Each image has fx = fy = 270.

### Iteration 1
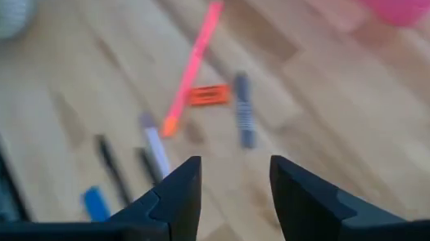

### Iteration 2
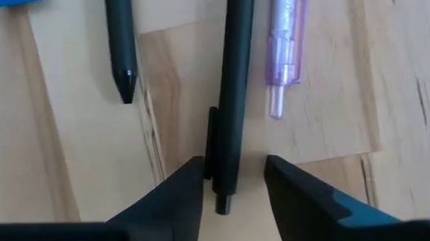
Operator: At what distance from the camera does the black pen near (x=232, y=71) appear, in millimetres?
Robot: It's roughly 98 mm from the lens.
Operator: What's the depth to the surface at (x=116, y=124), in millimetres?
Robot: Roughly 108 mm from the viewpoint.
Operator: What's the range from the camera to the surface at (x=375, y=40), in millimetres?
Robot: 98 mm from the camera.
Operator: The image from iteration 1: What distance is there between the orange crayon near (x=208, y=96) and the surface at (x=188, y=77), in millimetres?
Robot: Roughly 38 mm.
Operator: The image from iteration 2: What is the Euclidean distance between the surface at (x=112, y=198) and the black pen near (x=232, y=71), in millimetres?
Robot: I'd say 73 mm.
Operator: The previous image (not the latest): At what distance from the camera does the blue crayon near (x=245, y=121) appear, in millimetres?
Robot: Looks like 297 mm.
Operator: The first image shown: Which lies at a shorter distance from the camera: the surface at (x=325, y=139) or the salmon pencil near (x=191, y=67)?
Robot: Closer: the surface at (x=325, y=139)
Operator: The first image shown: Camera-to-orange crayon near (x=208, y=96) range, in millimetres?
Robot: Approximately 309 mm.
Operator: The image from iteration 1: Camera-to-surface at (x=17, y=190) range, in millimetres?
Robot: Roughly 371 mm from the viewpoint.
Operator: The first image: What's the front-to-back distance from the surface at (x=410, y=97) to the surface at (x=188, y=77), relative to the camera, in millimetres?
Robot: Roughly 69 mm.
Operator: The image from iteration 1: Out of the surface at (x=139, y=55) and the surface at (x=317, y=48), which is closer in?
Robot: The surface at (x=317, y=48) is closer to the camera.
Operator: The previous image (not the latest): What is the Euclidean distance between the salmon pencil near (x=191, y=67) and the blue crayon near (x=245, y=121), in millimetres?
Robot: The distance is about 96 mm.
